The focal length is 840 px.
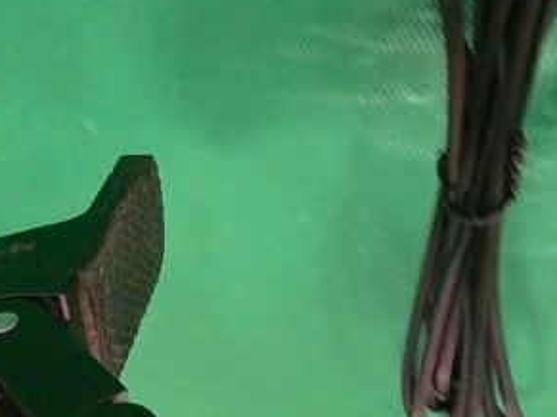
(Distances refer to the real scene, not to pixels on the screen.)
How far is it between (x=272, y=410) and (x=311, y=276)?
0.131 ft

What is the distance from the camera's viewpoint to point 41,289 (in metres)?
0.111

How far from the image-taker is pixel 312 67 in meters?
0.182

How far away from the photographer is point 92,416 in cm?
8.8

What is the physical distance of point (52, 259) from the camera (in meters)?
0.118

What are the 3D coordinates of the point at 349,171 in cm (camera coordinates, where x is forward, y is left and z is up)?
(19.0, -1.6, 0.9)

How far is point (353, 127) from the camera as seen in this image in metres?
0.186

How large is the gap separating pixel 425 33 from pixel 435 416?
9.8 centimetres

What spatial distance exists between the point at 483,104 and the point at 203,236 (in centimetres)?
7.2

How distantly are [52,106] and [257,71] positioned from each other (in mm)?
47

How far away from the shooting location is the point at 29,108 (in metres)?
0.195

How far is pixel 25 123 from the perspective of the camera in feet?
0.643

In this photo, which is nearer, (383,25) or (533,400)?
(383,25)

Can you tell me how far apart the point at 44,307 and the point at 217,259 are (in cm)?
9.5

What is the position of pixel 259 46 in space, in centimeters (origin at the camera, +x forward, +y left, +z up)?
(18.1, 0.4, 3.5)

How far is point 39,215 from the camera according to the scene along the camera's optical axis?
205mm

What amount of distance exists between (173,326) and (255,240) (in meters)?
0.032

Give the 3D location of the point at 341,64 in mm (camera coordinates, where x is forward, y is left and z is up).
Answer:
(180, -14, 32)

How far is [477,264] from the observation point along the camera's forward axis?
7.47 inches
